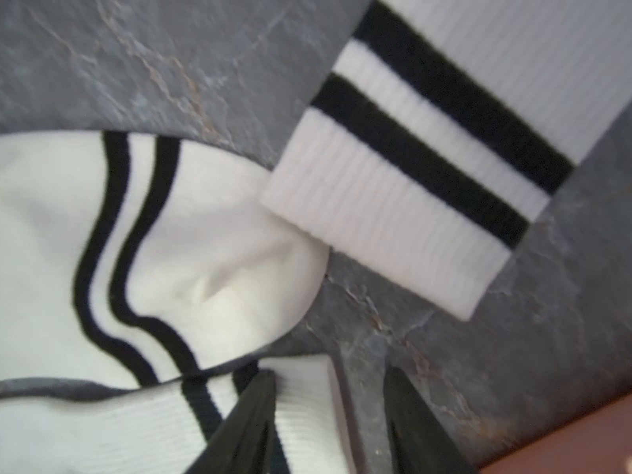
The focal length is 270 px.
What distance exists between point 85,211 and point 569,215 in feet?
0.474

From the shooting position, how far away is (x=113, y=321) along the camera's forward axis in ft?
0.274

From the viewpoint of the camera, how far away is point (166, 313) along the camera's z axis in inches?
3.35

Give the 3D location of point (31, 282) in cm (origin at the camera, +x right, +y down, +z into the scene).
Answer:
(-8.7, 1.3, 8.4)

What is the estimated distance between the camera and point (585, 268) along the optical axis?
87 millimetres

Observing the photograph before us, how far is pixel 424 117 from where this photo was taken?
0.070m

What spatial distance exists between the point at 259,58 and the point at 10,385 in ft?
0.447

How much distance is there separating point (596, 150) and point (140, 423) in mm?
171

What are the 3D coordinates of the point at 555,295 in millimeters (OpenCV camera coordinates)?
(83, 19, 90)

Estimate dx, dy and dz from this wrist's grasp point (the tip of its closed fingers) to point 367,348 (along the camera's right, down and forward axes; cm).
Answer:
(1.6, -1.1, 0.0)

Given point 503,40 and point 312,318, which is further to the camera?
point 312,318

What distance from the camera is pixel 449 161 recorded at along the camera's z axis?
0.073m

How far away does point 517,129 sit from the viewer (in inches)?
2.82

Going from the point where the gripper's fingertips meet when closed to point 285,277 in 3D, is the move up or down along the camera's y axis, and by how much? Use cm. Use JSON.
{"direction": "up", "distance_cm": 3.7}

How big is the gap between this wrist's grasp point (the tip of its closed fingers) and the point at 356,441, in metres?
0.036

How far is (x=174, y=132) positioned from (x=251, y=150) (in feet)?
0.068

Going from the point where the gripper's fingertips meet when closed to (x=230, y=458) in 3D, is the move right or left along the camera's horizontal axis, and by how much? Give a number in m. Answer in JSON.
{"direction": "left", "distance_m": 0.024}

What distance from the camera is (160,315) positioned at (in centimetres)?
8.5

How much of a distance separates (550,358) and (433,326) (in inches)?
1.95

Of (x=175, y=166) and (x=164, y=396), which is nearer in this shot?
(x=175, y=166)

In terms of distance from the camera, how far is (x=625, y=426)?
96mm

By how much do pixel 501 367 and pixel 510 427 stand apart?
3.2 centimetres

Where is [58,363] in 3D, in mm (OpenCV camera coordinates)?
(-89, 41, 95)

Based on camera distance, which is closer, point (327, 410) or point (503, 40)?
point (503, 40)

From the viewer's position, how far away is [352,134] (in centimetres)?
6.8
